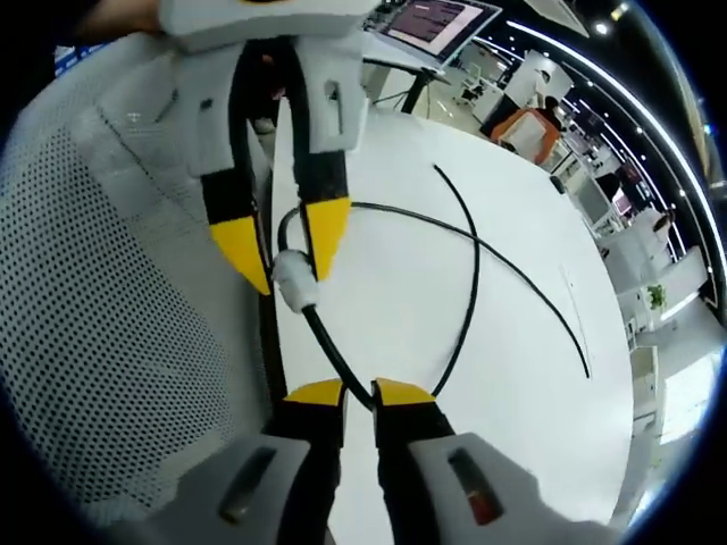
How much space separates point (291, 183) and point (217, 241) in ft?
0.670

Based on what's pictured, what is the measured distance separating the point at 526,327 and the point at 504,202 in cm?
27.3

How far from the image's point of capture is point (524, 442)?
8.16 inches

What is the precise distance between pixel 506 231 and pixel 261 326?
41.1cm

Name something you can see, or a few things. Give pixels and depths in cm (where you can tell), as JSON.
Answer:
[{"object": "gland", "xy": [294, 279], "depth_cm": 11.3}, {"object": "cable", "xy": [361, 396]}]

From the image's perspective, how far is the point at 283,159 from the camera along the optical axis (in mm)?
286

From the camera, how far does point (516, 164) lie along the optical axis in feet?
1.953

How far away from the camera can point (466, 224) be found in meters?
0.340

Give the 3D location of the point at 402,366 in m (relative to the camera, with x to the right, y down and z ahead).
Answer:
(0.036, 0.087, 0.214)

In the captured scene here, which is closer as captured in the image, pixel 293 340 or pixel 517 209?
pixel 293 340

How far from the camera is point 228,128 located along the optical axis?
0.240 ft

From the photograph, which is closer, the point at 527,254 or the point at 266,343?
the point at 266,343

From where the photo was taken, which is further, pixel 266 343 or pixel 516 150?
pixel 516 150

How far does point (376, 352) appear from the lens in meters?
0.213

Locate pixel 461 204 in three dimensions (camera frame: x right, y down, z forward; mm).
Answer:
(159, -114, 359)

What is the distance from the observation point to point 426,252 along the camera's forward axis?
0.286 metres

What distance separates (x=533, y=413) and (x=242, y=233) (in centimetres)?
38.3

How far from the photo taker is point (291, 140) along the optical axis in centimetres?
31.0
